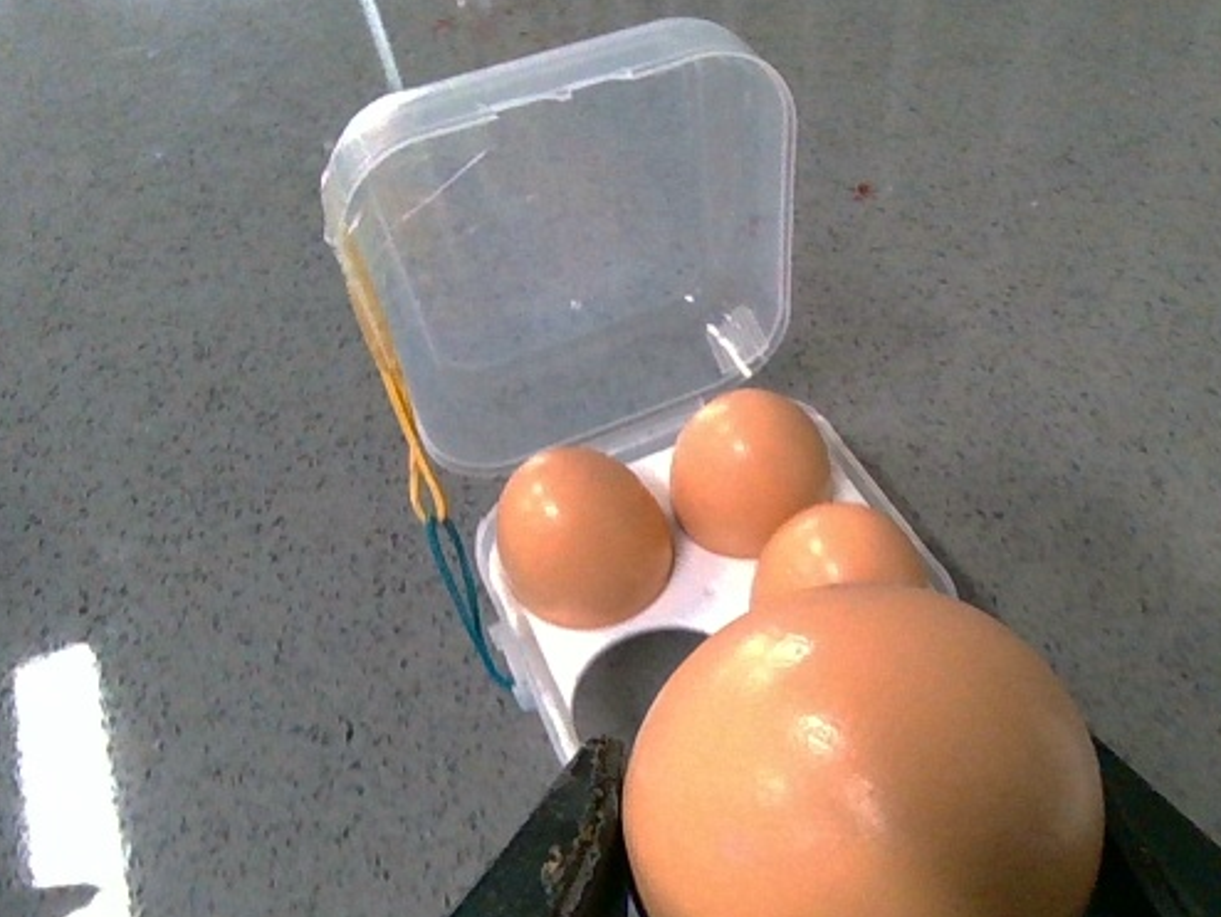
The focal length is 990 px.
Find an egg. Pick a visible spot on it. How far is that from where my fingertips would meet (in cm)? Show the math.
Where the fingertips would meet: at (813, 767), depth ~ 10.0 cm
Egg: at (863, 811), depth ~ 7.3 cm
Forward = object depth - fingertip depth = 7.3 - 10.0 = -2.7 cm
Right of the fingertips ~ 0.2 cm
Down from the fingertips ~ -0.3 cm
Total distance = sqrt(forward**2 + right**2 + down**2) = sqrt((-2.7)**2 + 0.2**2 + (-0.3)**2) = 2.7 cm
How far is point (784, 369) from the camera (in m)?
0.340
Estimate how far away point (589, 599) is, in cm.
23.3
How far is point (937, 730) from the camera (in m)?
0.075
